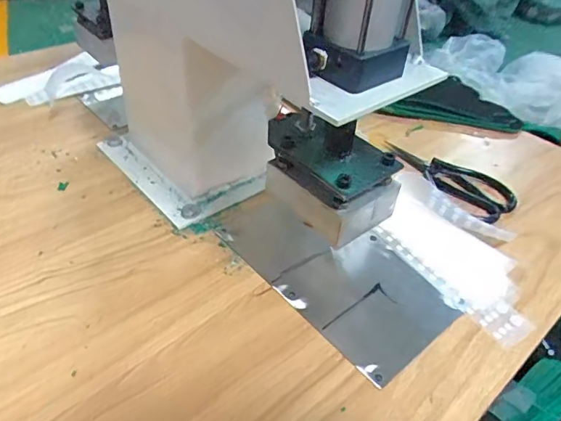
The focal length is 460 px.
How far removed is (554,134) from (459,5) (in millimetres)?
700

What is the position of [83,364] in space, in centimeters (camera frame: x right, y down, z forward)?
(-16.5, 12.9, 38.2)

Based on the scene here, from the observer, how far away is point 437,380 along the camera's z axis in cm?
39.7

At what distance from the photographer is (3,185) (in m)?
0.539

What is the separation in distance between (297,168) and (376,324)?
0.580 ft

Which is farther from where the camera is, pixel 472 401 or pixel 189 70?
pixel 189 70

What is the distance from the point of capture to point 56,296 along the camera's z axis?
17.05 inches

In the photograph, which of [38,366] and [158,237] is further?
[158,237]

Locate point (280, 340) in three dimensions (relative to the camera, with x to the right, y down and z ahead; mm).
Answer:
(0, 118, 417)

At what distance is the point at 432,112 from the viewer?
0.705 m

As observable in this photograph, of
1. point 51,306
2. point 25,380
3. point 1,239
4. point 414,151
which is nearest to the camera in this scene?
point 25,380

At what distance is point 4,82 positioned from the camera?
705mm

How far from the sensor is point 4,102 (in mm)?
681

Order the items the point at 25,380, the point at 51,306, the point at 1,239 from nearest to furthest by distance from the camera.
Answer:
1. the point at 25,380
2. the point at 51,306
3. the point at 1,239

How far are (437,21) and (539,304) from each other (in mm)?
1907

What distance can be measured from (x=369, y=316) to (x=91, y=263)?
0.941 feet

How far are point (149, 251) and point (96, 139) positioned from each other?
8.91 inches

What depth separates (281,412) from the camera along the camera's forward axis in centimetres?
36.8

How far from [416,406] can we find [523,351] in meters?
0.119

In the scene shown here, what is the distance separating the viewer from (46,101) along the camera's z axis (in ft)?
2.212

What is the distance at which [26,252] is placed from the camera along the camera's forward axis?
47.1cm

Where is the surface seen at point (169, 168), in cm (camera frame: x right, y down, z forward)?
(-13.7, -5.2, 56.6)

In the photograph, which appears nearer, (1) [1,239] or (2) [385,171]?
(2) [385,171]
